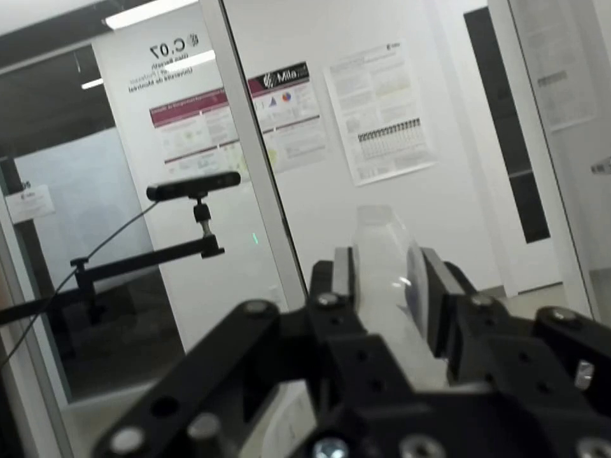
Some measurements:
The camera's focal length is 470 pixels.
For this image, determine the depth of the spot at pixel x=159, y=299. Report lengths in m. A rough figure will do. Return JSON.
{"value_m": 3.4}

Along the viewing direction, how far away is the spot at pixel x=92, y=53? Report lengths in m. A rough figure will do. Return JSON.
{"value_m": 3.1}

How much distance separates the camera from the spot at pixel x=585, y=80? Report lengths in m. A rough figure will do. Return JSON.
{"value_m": 1.1}

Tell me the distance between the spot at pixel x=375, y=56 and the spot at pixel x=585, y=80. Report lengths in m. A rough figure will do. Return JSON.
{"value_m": 2.4}

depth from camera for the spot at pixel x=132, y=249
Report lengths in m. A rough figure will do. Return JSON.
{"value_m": 3.1}

